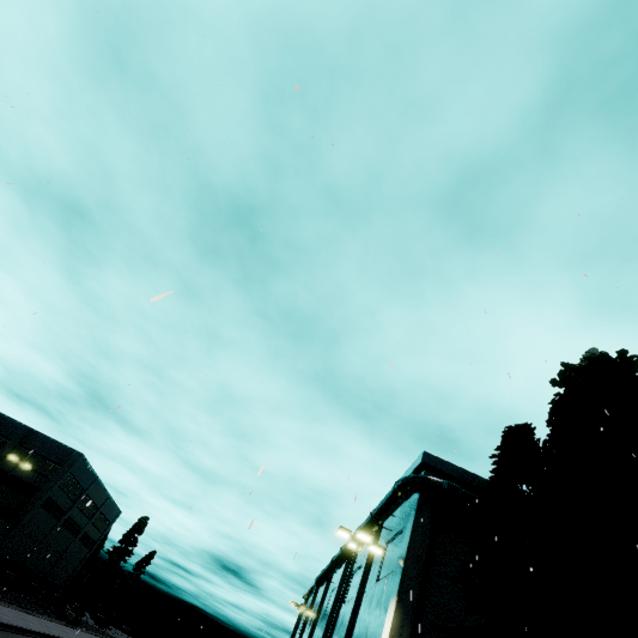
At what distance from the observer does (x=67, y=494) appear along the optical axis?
52422mm

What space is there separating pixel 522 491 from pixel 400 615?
26.4 feet

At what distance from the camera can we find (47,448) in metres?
51.8

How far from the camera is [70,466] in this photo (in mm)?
50471

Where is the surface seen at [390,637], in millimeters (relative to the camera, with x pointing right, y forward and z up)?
(3288, 16167, -14395)

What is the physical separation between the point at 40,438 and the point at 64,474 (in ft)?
22.2

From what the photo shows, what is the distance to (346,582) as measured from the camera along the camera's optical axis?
56.4 ft

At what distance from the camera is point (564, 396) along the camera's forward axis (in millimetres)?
11888

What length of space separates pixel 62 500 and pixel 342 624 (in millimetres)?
43443

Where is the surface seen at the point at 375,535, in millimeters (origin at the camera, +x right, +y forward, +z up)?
(4458, 28192, -16908)

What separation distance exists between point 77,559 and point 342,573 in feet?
168

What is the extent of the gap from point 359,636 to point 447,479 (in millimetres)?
11091

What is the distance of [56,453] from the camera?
51.6m

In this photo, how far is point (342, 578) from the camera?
113 feet

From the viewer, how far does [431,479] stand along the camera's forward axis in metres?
20.6

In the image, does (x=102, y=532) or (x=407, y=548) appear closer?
(x=407, y=548)

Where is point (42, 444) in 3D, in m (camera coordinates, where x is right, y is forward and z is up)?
(-36.56, 52.07, -17.47)

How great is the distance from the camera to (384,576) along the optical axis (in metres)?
22.4

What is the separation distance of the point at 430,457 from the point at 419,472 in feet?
4.35
